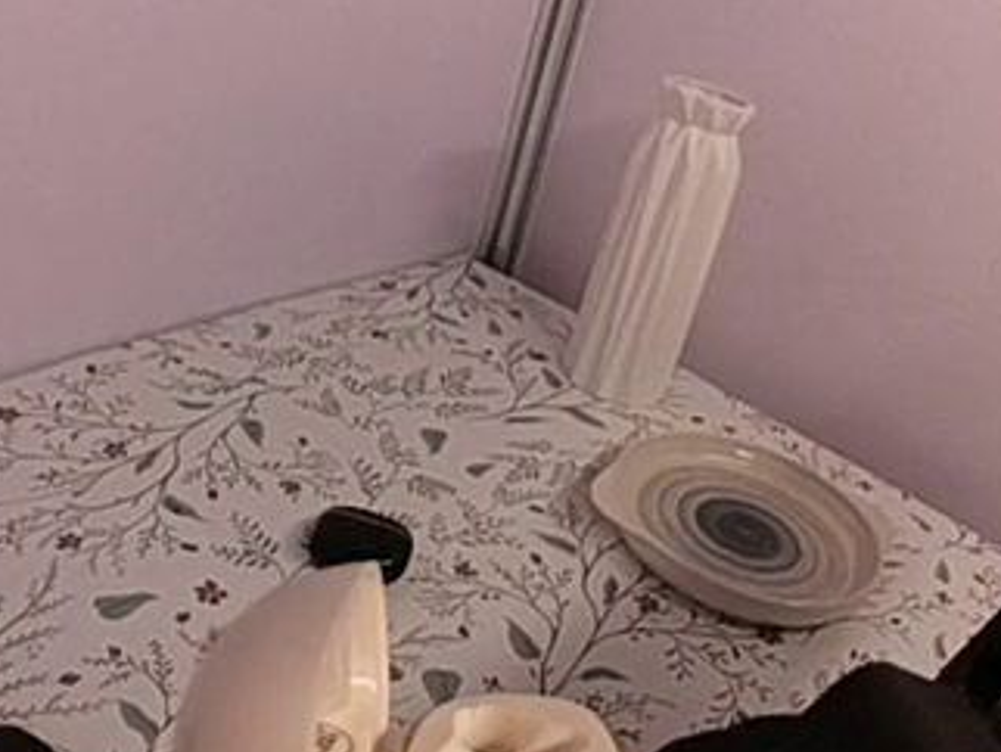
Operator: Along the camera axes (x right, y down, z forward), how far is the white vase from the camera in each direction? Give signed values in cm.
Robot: [11.5, -17.0, 71.0]
